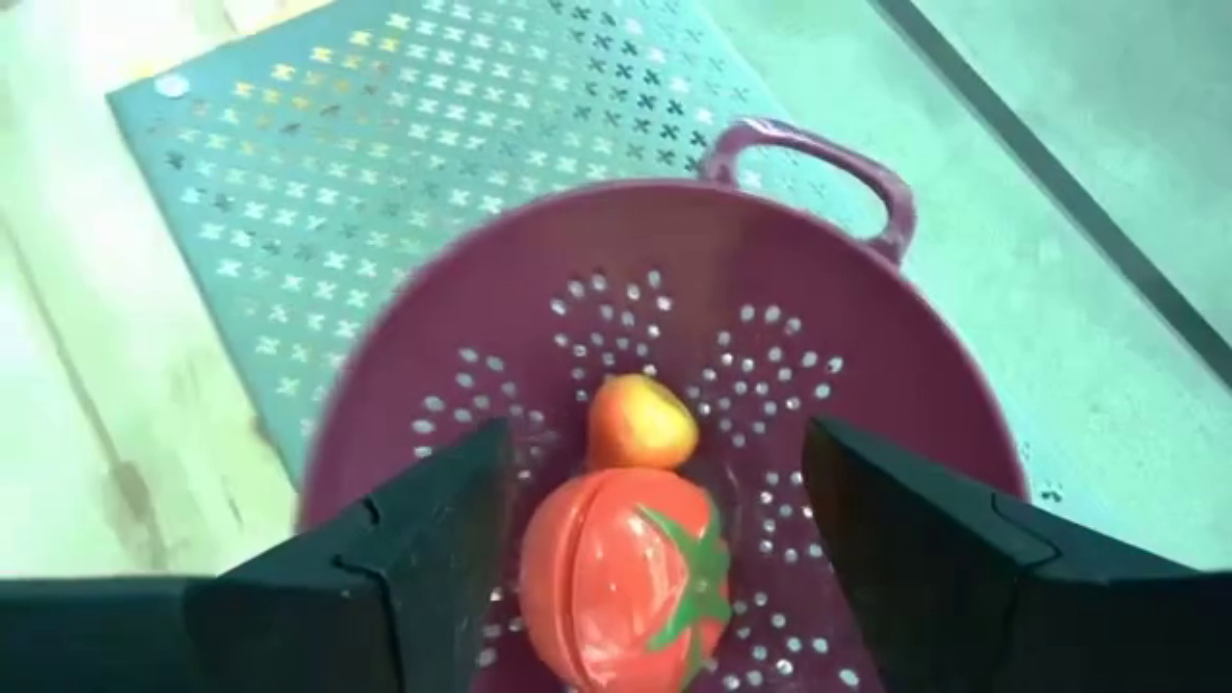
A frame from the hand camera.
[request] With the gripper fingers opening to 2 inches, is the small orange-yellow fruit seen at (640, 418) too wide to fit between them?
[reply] No.
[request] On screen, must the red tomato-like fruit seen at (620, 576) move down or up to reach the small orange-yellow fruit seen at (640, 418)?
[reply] Up.
